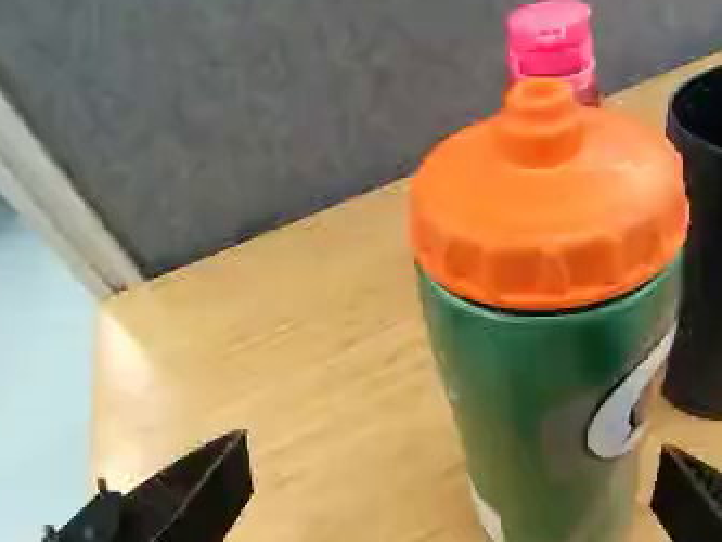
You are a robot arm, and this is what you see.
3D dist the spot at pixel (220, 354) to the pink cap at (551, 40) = 31.8 cm.
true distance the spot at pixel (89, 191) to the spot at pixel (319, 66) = 22.6 cm.
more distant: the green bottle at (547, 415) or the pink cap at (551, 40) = The pink cap.
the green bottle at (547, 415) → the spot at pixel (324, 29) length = 43.9 cm.
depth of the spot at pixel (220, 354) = 42.0 cm.
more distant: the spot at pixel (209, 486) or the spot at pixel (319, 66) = The spot at pixel (319, 66).
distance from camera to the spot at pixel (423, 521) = 26.5 cm.
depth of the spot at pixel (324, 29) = 48.5 cm.
